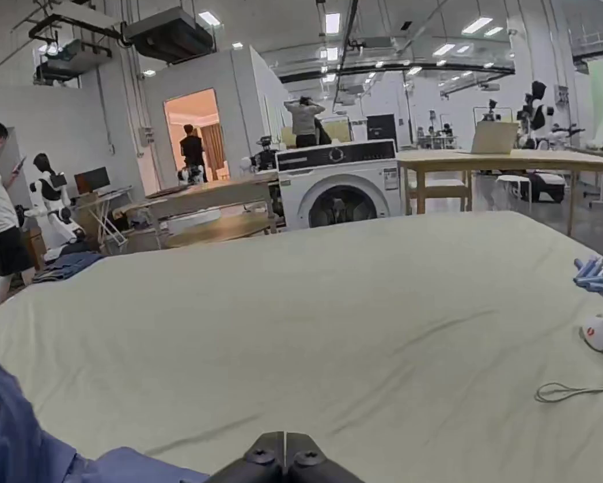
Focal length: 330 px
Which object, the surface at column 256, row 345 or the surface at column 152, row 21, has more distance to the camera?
The surface at column 152, row 21.

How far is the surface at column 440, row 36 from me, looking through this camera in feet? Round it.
Around 24 feet.

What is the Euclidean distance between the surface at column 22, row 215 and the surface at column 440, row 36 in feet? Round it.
Around 33 feet.

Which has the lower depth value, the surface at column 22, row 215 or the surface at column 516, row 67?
The surface at column 22, row 215.

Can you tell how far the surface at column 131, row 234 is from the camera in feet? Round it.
Around 16 feet.

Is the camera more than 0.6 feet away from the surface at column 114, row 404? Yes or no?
Yes.

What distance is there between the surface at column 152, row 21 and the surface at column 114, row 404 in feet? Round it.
Around 19 feet.

